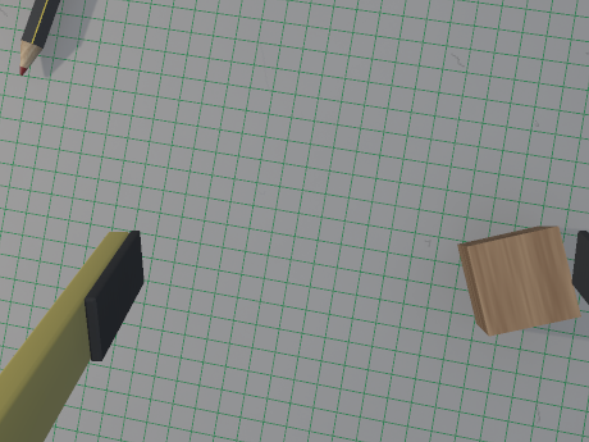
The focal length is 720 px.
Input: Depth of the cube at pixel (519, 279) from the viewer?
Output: The range from the camera to the cube at pixel (519, 279) is 9.7 inches.
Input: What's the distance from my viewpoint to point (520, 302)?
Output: The estimated depth of point (520, 302) from the camera is 9.7 inches.
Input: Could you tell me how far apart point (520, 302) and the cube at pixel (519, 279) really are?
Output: The estimated distance from the cube at pixel (519, 279) to point (520, 302) is 0.3 inches.
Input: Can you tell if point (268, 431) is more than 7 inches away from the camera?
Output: yes
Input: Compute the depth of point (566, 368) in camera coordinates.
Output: The depth of point (566, 368) is 10.9 inches.
